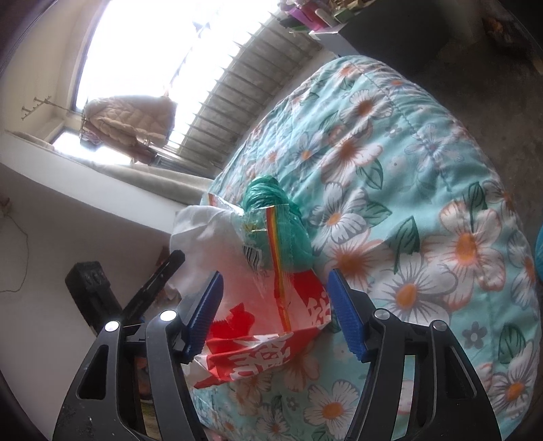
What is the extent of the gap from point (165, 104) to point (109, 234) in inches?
47.25

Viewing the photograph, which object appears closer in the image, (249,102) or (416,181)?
(416,181)

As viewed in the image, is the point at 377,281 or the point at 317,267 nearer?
the point at 377,281

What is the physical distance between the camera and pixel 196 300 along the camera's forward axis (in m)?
0.09

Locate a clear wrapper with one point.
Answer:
(268, 237)

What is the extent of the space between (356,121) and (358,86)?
6.1 centimetres

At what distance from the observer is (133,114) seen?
132.8 cm

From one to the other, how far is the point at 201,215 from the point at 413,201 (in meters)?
0.20

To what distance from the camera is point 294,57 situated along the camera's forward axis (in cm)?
152.4

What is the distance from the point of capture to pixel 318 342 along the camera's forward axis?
0.515ft

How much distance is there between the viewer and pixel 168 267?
0.702 feet

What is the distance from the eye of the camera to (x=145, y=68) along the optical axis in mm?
1300

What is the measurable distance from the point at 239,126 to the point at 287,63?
87.2 cm

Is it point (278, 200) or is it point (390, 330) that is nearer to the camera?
point (390, 330)

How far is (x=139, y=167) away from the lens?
1268 mm

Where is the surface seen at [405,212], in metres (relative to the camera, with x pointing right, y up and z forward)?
(0.090, 0.008, 0.127)

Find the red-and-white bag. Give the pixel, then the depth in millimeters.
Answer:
(272,339), 129 millimeters

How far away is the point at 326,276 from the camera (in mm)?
173

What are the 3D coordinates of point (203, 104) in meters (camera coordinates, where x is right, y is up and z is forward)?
(-0.760, 1.228, 1.799)
